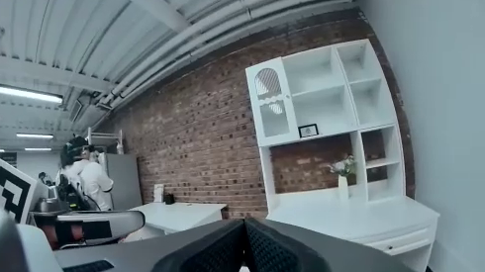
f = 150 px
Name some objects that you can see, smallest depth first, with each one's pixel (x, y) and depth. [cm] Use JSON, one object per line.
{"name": "white flower vase", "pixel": [343, 194], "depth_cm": 96.8}
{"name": "small black picture frame", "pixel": [308, 131], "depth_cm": 116.1}
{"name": "white table", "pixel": [177, 217], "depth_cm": 122.8}
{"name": "gray cabinet", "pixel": [122, 169], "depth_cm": 181.3}

